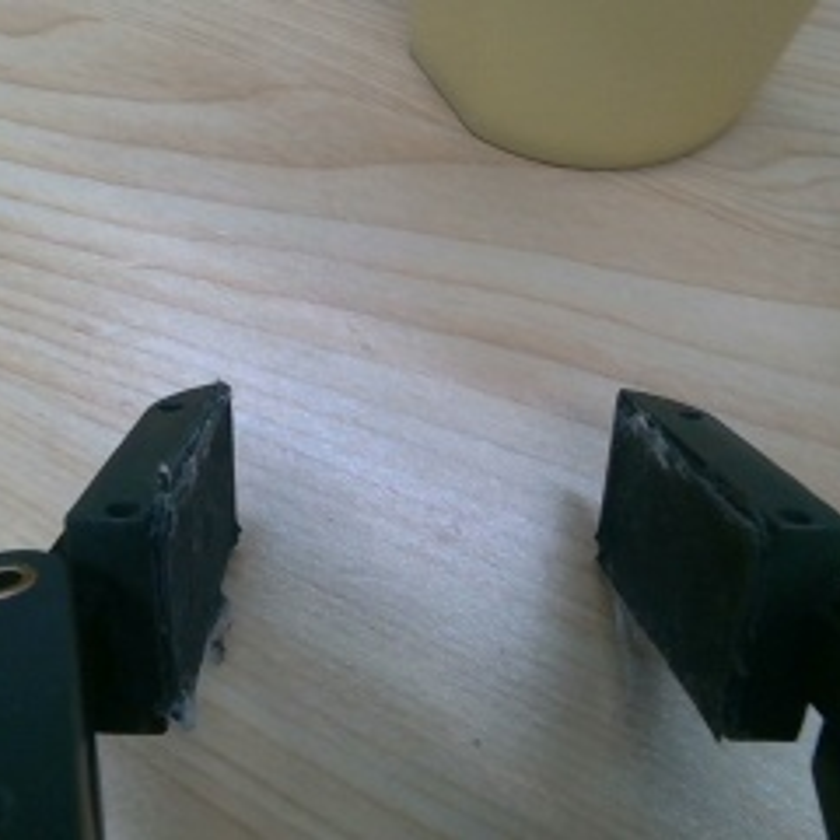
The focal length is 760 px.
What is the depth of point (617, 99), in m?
0.130
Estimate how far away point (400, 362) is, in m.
0.124
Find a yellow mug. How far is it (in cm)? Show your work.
Location: (593, 82)
Endpoints: (439, 84), (757, 84)
Size in pixels = 757 − 439 = 318 px
Real size ≈ 5.7 cm
Depth = focal length × real size / size in pixels = 760 × 5.7 / 318 = 13.6 cm
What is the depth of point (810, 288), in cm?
13.1
